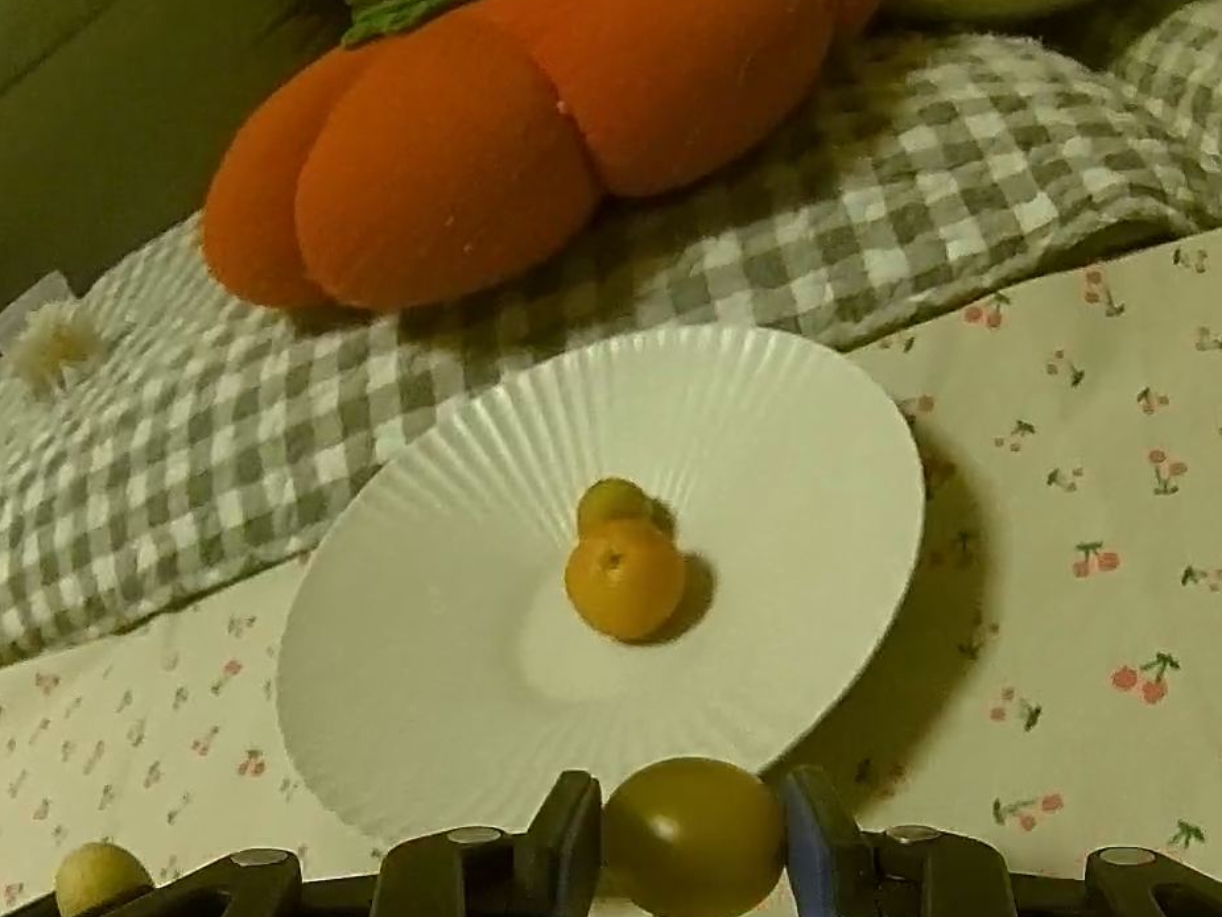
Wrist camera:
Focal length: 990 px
Of the small orange fruit near x=624, y=575 and the orange pumpkin cushion near x=448, y=170, the one in front from the camera's view is the small orange fruit.
The true width of the small orange fruit near x=624, y=575 is 3.6 cm.
Along the camera's viewing axis, the white ribbed plate is 31.4 cm out.
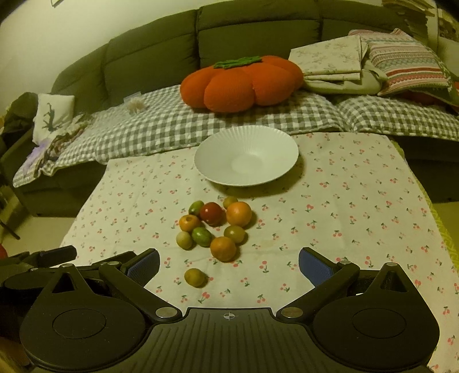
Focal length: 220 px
Of the orange pumpkin cushion and the small orange fruit near x=222, y=246, the one in front from the camera's view is the small orange fruit.
The true width of the red tomato is 3.8 cm.
Along the camera's viewing axis, the white plate is 47.8 cm out.
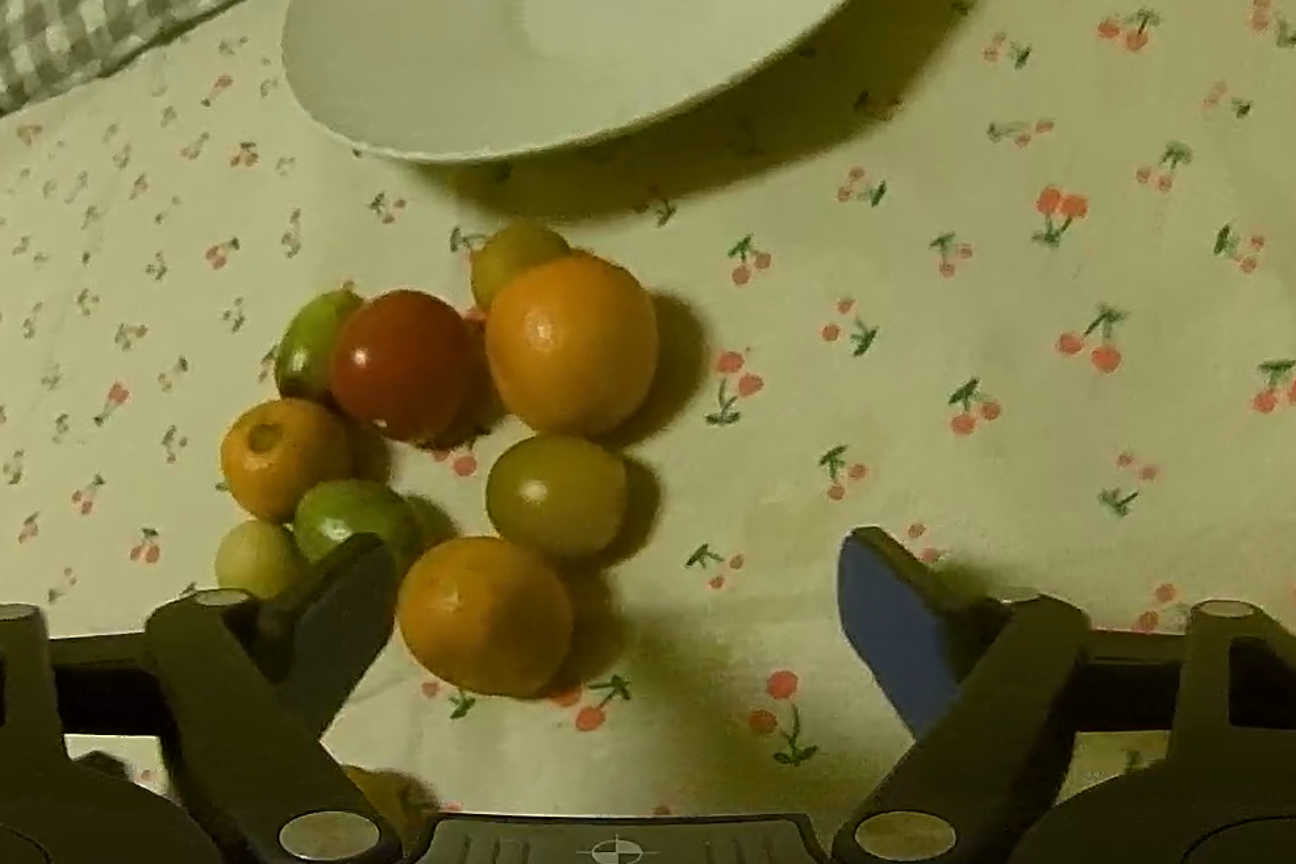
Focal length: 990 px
Of the small orange fruit near x=483, y=606 and the red tomato, the one in front from the camera's view is the small orange fruit.
